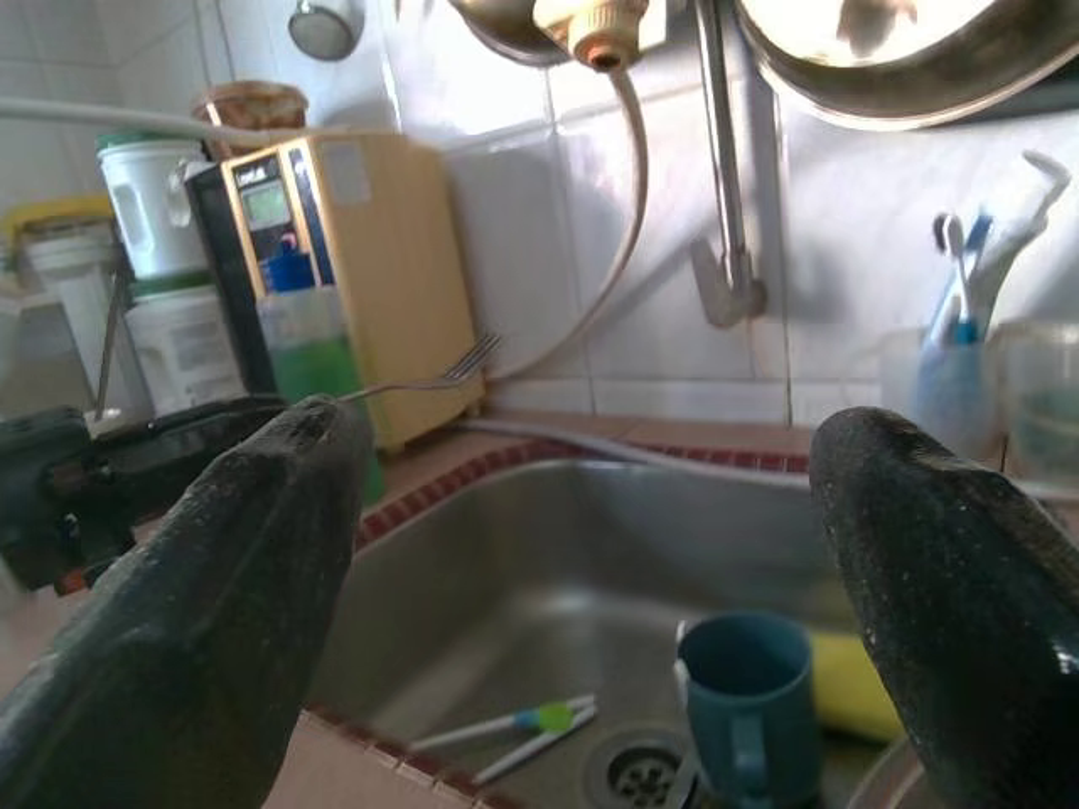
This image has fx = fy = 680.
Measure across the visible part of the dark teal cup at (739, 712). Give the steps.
Actual size: about 6.7 cm
Endpoints: (688, 718), (812, 705)
Size in the image = sqrt((812 - 688)^2 + (718 - 705)^2) = 125 px
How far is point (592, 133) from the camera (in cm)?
58.9
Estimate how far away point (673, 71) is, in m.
0.528
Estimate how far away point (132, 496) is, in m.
0.236
